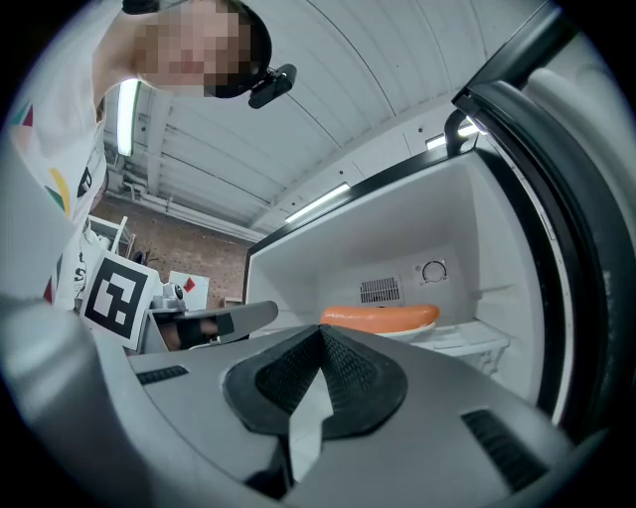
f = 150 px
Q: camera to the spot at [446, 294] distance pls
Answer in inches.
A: 8.8 inches
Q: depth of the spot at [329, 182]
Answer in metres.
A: 2.133 metres
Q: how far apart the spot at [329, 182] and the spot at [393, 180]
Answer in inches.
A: 87.6 inches
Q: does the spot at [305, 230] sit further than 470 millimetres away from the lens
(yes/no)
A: no
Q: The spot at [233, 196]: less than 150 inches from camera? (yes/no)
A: yes
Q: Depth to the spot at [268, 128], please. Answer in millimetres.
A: 1323 millimetres
